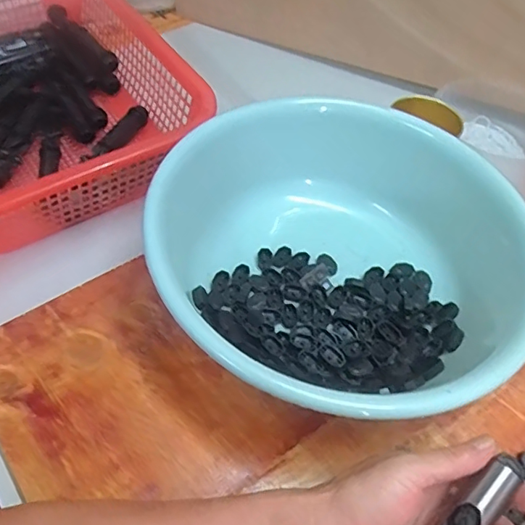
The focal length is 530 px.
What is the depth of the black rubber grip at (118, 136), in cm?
61.3
